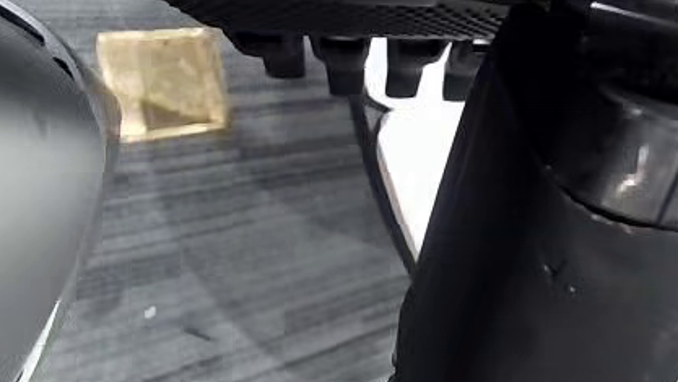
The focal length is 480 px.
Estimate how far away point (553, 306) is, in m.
0.061
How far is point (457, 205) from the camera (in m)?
0.070
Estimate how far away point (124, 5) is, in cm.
57.2
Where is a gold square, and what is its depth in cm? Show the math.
Pixel: (161, 82)
Edges: (154, 30), (172, 138)
Apparent size = √((172 - 154)² + (138 - 30)²) = 109 px
Actual size ≈ 13.0 cm
Distance from the camera = focal length × actual size / apparent size = 480 × 13.0 / 109 = 57.2 cm
